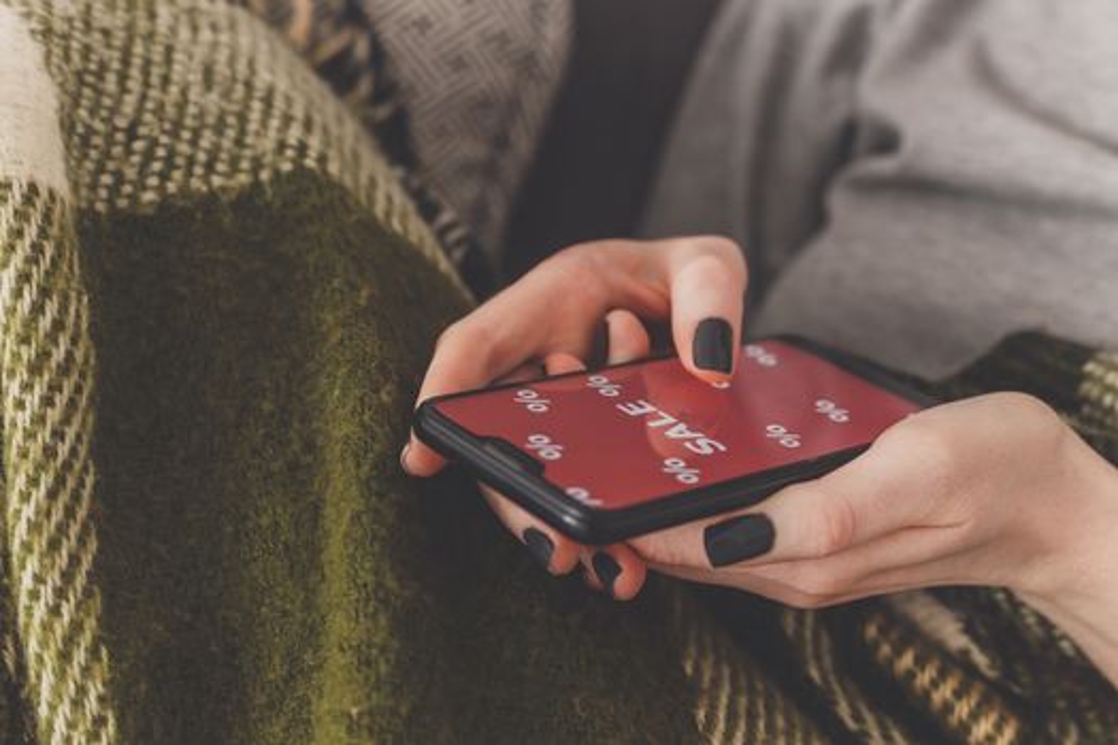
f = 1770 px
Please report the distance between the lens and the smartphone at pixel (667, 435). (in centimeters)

Around 43.9 cm.

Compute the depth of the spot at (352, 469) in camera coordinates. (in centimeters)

Roughly 42.7 cm from the viewpoint.

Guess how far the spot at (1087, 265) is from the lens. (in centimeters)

Somewhere near 59.3 cm.

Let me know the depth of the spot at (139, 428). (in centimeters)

I'd say 43.4 cm.

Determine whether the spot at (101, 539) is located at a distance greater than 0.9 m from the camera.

no

